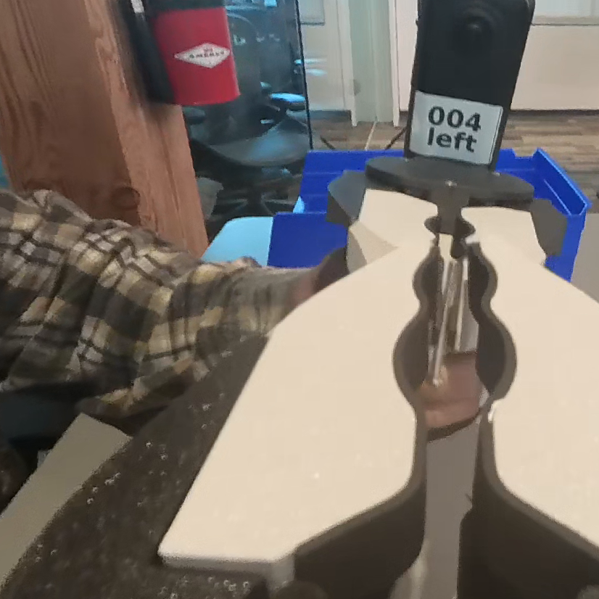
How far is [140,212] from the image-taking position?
2.811 feet

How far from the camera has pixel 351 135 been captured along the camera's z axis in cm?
436.8

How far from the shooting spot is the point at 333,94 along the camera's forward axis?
474.0cm

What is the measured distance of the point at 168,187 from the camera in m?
0.909

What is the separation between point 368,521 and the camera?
0.068 metres

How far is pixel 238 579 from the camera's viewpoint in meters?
0.066

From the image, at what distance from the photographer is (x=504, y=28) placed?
0.218 metres
